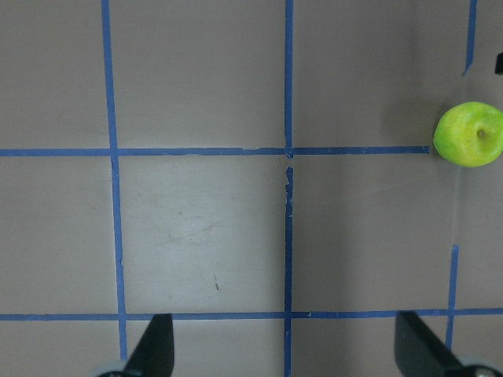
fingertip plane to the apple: 29 cm
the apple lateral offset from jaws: 24 cm right
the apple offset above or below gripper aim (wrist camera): 9 cm up
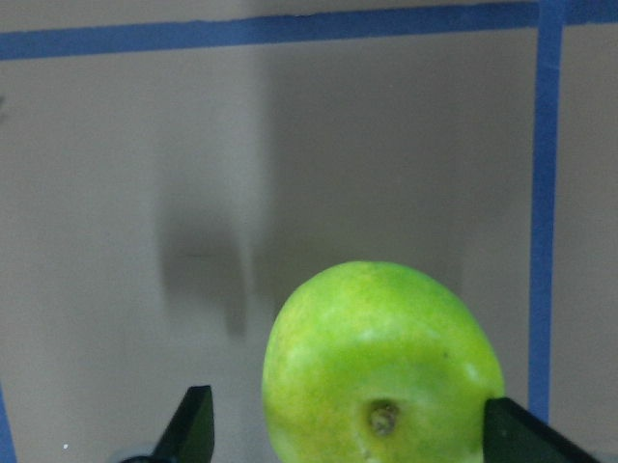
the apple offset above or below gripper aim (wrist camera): 2 cm up
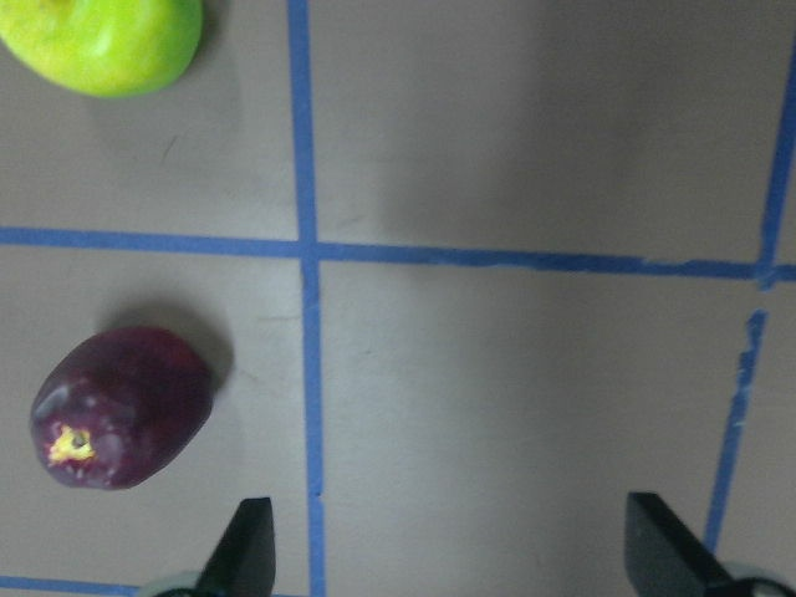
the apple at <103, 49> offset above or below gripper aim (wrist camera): 15 cm up
